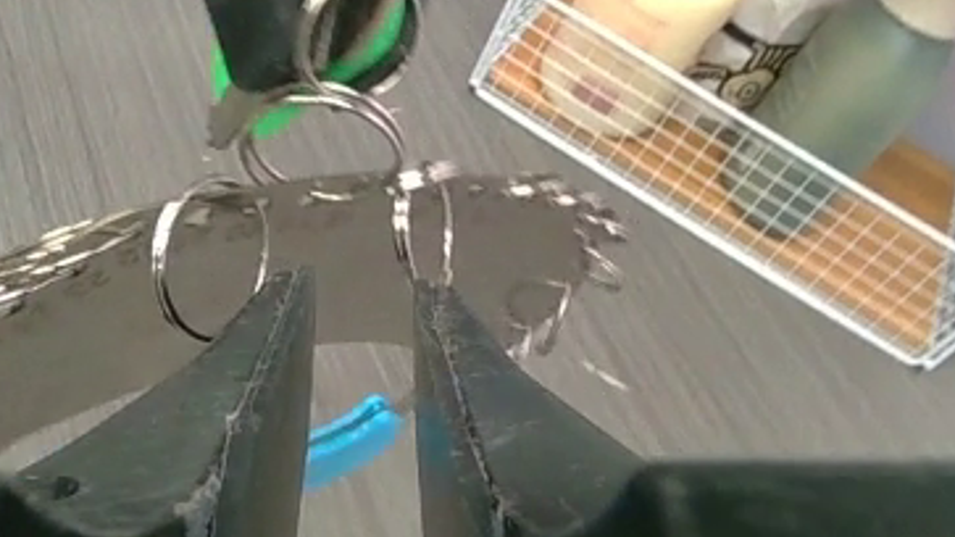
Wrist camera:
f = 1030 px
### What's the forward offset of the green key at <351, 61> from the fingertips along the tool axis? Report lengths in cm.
1.7 cm

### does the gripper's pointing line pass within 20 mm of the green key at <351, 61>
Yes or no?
no

